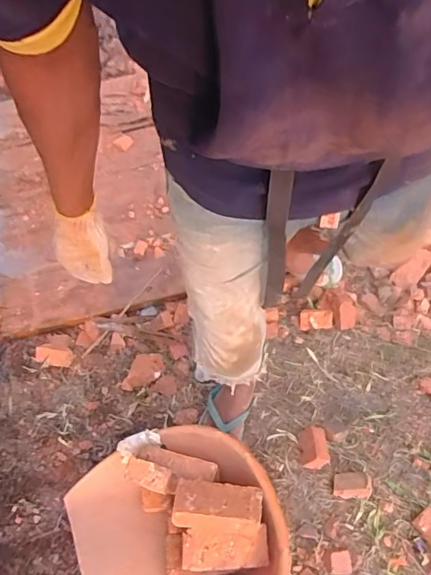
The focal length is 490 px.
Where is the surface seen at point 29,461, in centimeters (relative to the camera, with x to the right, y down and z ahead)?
(-41.8, 39.5, 106.6)

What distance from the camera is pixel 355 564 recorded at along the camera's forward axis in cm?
84.5

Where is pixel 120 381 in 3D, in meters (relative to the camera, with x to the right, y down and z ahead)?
(-0.232, 0.238, 1.187)

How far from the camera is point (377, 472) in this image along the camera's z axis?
95.0cm

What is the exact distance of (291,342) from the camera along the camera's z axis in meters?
1.248

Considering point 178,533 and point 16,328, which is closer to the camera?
point 178,533

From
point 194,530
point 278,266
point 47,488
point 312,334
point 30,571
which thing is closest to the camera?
point 278,266

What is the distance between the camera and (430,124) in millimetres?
315

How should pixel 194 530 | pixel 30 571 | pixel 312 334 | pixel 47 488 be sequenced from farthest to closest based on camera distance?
pixel 312 334 > pixel 47 488 > pixel 30 571 > pixel 194 530

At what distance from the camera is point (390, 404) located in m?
1.069

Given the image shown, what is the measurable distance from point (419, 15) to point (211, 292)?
0.445 metres

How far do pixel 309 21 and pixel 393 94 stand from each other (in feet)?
0.243

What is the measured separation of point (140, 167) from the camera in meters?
1.478

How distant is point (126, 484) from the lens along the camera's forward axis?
0.936 m

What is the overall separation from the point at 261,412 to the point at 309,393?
122 mm

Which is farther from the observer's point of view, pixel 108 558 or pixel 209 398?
pixel 209 398

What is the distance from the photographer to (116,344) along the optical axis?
1.264m

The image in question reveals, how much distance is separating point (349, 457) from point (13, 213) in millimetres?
1109

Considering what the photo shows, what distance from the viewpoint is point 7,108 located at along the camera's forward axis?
1.608 metres

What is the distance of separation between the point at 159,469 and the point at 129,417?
28.8cm

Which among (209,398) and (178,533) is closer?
(178,533)

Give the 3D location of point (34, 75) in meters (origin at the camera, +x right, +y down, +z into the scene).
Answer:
(-0.149, -0.171, 0.450)

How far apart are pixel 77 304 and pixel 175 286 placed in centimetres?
26.6
